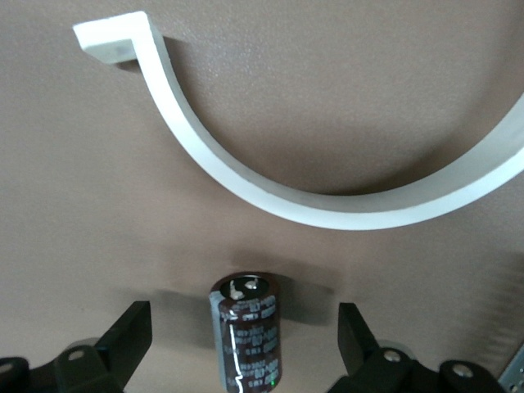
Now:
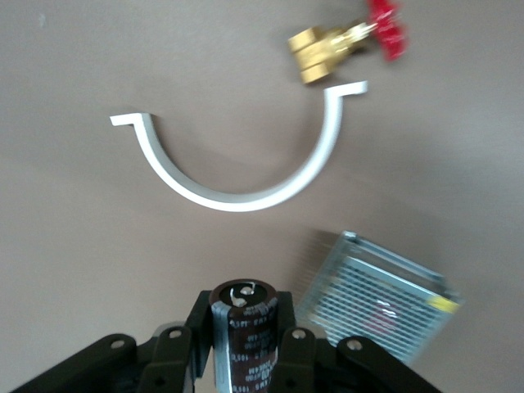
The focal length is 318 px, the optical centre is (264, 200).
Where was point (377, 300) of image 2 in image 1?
out of view
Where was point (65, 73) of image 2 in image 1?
out of view
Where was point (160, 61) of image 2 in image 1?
out of view
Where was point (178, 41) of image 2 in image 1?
out of view
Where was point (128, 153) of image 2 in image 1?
[122, 131]
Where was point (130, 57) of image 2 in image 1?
out of view
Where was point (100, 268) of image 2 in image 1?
hidden
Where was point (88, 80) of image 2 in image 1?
out of view
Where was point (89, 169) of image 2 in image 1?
[45, 174]
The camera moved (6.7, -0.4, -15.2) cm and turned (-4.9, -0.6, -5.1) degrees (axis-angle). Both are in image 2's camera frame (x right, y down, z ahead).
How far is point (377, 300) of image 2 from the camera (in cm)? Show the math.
Match in image 1: out of view, so can't triangulate
Estimated depth ≈ 27.1 cm
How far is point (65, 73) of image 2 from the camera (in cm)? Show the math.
Match in image 1: out of view, so can't triangulate
Estimated depth ≈ 26.7 cm
